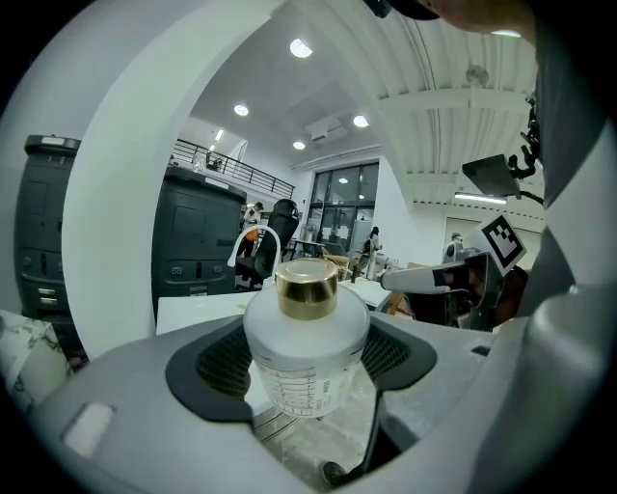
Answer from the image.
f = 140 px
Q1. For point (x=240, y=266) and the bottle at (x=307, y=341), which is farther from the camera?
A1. point (x=240, y=266)

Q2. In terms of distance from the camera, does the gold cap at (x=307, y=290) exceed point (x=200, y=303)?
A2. no

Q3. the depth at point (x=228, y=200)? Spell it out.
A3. seventy-six centimetres

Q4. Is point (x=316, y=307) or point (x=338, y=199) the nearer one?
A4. point (x=316, y=307)

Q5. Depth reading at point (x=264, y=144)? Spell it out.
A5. five hundred forty-five centimetres

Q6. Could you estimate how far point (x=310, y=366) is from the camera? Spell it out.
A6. seven centimetres

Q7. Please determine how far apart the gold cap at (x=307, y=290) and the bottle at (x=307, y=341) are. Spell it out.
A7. three centimetres

